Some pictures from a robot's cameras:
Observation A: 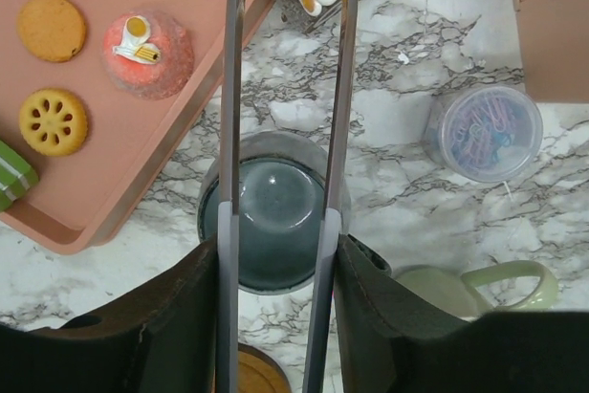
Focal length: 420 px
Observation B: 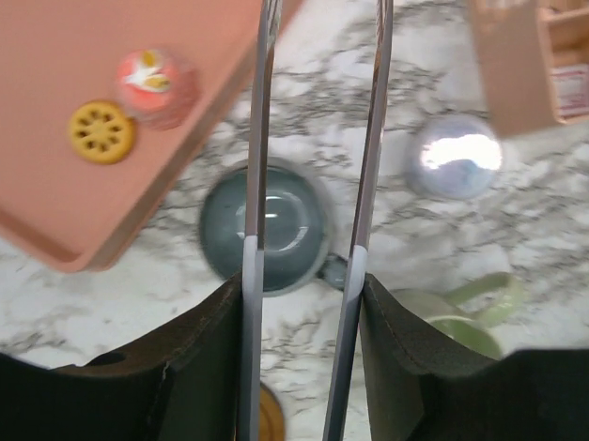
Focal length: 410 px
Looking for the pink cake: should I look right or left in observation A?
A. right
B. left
B.
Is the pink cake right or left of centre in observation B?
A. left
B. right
A.
